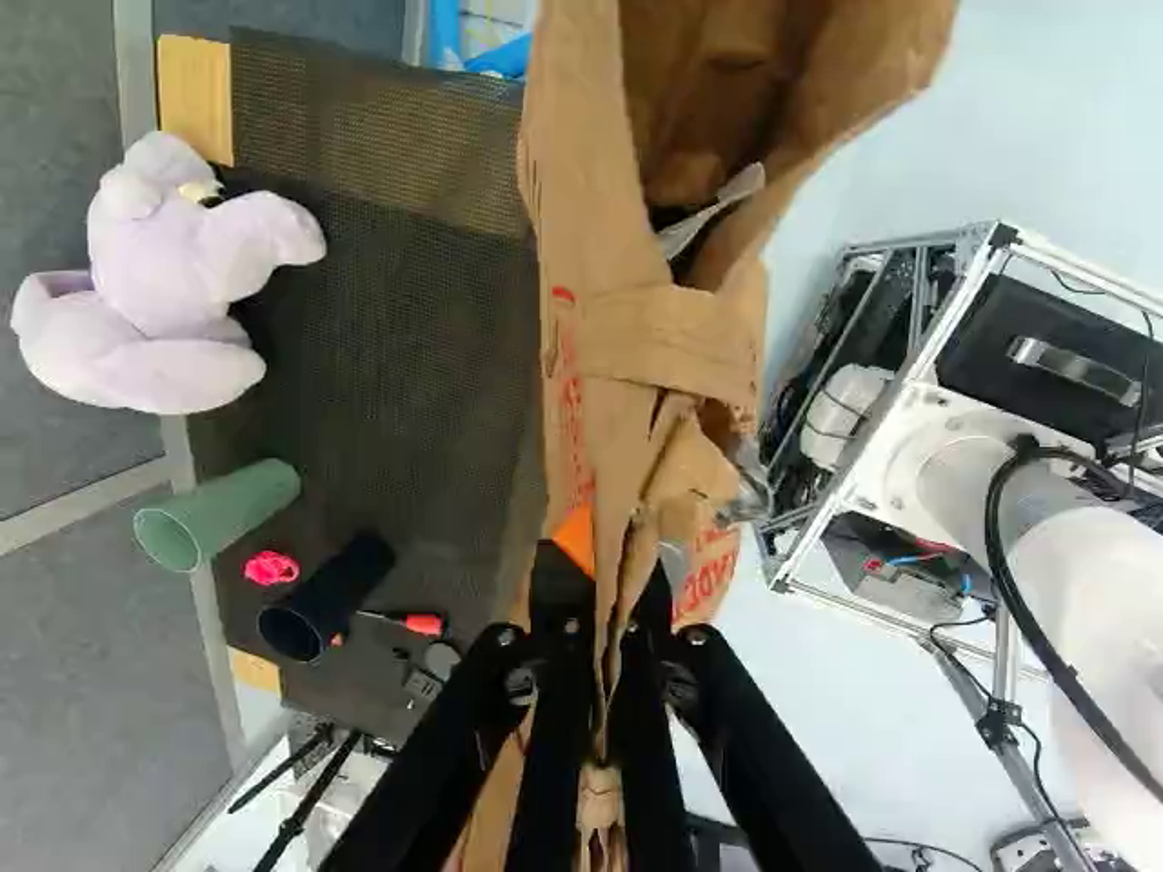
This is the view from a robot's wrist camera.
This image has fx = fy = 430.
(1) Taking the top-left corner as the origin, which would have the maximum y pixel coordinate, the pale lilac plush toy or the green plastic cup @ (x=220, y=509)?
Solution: the green plastic cup
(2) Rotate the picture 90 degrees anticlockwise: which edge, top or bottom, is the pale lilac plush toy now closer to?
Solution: bottom
